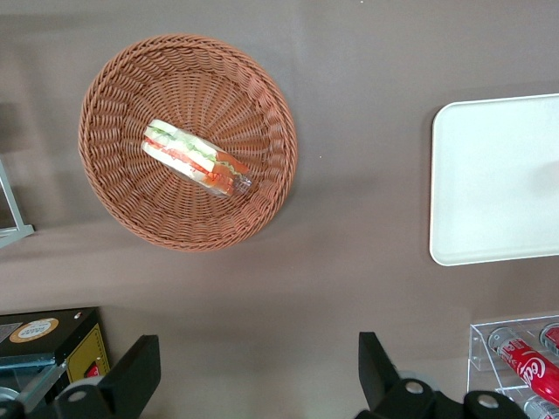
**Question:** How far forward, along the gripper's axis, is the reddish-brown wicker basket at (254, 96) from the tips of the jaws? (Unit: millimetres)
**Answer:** 347 mm

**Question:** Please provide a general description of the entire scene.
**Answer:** A grey surface is viewed from above, with a brown wicker basket holding a wrapped sandwich and a plain white tray to the right. A clear container with red-labelled bottles is partly visible at the lower right, and a black and yellow box is at the lower left. Two black gripper fingers extend into view along the bottom edge.

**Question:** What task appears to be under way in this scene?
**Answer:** Moving or sorting food items

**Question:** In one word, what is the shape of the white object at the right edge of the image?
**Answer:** Rectangular

